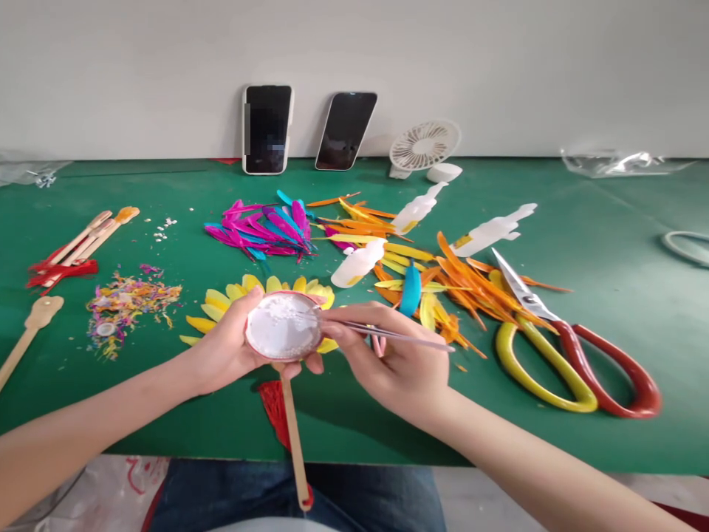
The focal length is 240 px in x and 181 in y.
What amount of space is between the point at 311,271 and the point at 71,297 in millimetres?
308

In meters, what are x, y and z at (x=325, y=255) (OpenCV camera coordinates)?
(-0.037, -0.019, 0.348)

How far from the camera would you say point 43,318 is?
0.150 metres

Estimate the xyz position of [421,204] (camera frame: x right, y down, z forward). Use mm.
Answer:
(75, -102, 369)

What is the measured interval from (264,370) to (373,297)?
169 mm

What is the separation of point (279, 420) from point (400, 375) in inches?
4.73

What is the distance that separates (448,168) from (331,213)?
0.270 metres

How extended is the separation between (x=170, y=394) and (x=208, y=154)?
56.1cm

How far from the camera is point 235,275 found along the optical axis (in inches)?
10.93

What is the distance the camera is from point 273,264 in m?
0.308

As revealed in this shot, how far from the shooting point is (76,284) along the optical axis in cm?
18.8

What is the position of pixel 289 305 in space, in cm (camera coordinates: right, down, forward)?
(-5.0, 4.4, 19.8)

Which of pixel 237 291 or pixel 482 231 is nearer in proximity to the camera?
pixel 237 291

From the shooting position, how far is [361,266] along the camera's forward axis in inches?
10.74

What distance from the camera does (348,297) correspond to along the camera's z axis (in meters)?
0.313

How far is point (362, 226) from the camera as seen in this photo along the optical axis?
40.0 cm

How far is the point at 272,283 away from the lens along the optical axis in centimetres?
28.7

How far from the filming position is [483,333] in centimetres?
33.8

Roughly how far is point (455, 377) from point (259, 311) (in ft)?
0.681
